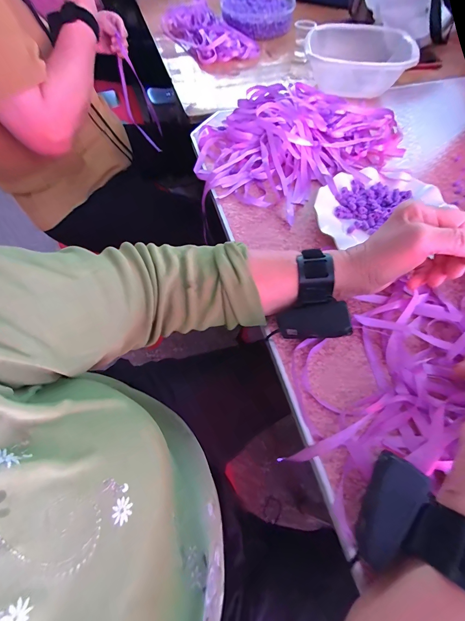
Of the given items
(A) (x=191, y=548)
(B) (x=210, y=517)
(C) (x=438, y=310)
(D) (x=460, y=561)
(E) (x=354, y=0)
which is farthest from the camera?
(E) (x=354, y=0)

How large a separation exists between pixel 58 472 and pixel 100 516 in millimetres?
37

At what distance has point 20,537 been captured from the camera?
0.137 m

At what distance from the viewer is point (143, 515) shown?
18.4cm

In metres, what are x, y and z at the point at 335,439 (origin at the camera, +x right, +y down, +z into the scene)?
(0.090, 0.113, 0.247)

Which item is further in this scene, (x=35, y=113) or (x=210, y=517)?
(x=35, y=113)

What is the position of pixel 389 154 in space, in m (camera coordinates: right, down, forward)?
(0.268, -0.265, 0.488)

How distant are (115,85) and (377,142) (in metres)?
1.475

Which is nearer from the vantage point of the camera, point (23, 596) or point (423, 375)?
point (23, 596)

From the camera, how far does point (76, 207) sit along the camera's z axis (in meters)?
0.660

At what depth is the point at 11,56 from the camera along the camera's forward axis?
0.461 metres

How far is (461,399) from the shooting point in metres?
0.259

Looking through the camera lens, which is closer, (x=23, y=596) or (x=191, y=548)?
(x=23, y=596)

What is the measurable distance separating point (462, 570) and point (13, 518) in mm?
244

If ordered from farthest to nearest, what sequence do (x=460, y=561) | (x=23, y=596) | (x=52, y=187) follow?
(x=52, y=187) > (x=460, y=561) > (x=23, y=596)

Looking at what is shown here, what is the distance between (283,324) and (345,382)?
8.7 centimetres

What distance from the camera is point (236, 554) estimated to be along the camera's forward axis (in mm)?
359

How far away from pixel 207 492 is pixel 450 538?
21.2cm

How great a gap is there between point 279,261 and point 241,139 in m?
0.308

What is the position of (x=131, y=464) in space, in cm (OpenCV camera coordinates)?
(-6.7, 10.3, 19.0)

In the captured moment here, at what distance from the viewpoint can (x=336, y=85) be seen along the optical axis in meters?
0.601

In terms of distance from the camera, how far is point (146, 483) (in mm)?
193

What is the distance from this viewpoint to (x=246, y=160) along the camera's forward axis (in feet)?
1.507
